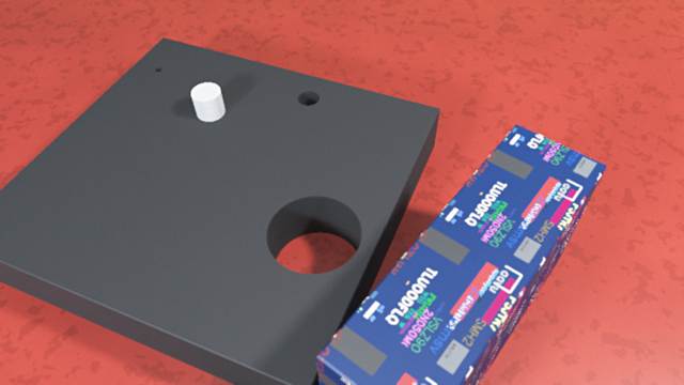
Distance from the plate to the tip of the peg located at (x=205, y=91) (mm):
16 mm
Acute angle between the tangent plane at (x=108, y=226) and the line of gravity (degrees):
90 deg
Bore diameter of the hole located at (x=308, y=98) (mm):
14 mm
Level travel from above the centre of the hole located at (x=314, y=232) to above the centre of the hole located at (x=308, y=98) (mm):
103 mm
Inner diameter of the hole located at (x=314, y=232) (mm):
48 mm
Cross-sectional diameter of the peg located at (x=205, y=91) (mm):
17 mm
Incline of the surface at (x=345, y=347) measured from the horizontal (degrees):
0 deg
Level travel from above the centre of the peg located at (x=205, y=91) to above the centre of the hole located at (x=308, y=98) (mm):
60 mm
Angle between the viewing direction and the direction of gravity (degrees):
40 deg
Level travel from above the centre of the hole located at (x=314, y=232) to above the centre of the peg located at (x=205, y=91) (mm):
113 mm
